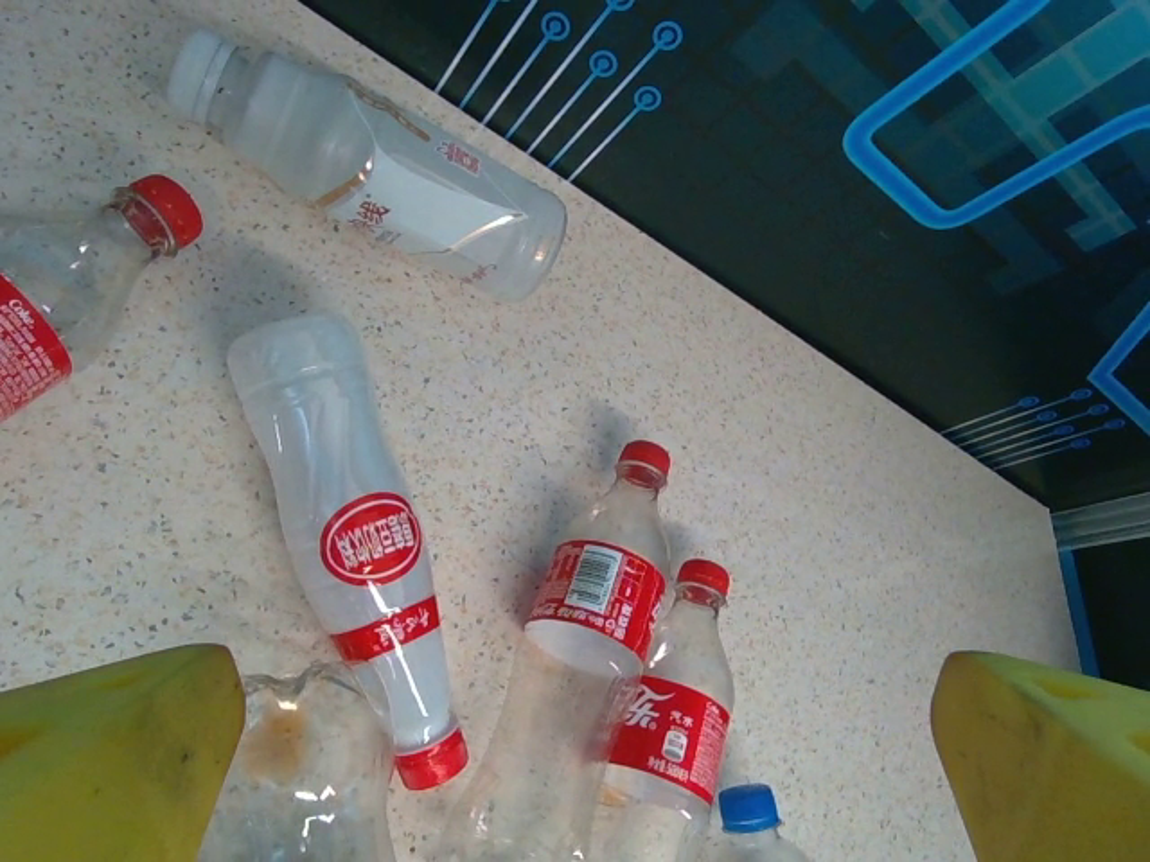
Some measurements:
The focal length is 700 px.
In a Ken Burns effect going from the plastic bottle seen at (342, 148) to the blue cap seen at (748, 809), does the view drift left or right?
right
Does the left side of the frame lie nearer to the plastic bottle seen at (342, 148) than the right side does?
yes
